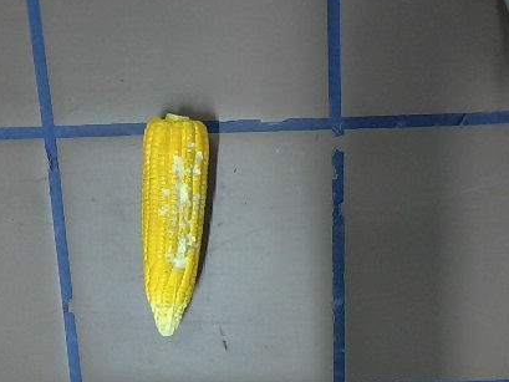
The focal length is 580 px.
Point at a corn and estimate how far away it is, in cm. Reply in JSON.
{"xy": [177, 139], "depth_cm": 43.2}
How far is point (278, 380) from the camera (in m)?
0.52
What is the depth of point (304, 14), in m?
0.45
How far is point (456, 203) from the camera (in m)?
0.48
